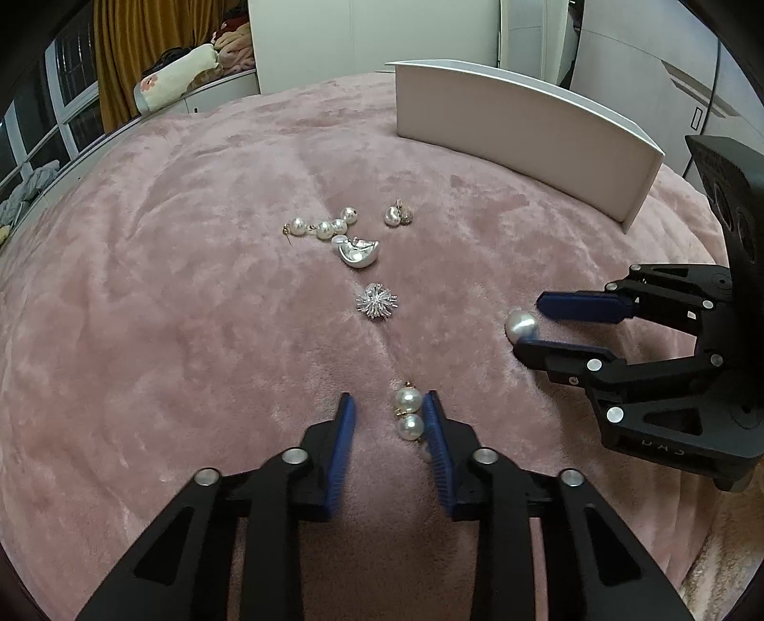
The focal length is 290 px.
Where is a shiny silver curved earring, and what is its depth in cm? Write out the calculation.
Location: (359, 252)
Edge pixels: (337, 250), (377, 257)
Size in pixels = sqrt((377 - 337)**2 + (257 - 250)**2) = 41 px
Actual size ~ 2.4 cm
Depth = focal length * actual size / size in pixels = 290 * 2.4 / 41 = 17.0 cm
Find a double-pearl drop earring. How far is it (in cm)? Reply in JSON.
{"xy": [408, 413], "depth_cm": 11.7}
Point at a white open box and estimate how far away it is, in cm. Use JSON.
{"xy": [525, 139], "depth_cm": 21.7}
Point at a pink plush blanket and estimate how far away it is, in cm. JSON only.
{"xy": [191, 296], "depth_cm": 12.8}
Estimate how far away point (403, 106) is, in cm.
26.0
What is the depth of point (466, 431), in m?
0.094
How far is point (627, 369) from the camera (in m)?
0.090
